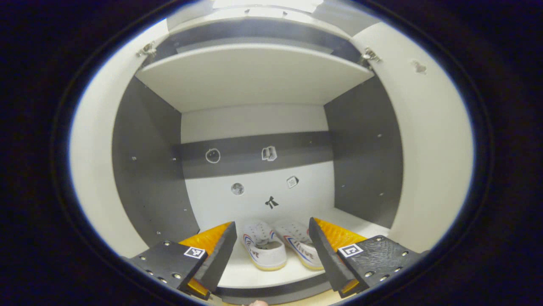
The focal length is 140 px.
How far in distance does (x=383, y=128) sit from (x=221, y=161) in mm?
481

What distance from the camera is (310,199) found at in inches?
18.48

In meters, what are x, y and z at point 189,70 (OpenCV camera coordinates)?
(-0.166, -0.194, 0.186)

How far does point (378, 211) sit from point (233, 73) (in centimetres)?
55.8

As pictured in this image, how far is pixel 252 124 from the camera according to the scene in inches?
17.02

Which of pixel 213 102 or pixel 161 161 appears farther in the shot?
pixel 213 102

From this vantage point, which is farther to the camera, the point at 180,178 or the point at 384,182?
the point at 180,178

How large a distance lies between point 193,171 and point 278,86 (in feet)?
1.28

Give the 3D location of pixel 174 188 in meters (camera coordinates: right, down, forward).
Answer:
(-0.268, 0.107, 0.295)

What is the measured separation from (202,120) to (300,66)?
353 millimetres

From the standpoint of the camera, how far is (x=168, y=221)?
21.2 cm

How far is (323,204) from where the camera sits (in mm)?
480

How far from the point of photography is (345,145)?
403mm

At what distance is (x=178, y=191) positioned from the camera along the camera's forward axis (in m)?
0.32

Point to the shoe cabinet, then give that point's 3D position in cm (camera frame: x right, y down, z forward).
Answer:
(254, 76), at (-3.9, -20.7, 26.8)

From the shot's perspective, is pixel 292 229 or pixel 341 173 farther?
pixel 341 173

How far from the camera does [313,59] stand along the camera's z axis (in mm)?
202

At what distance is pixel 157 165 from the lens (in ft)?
0.74
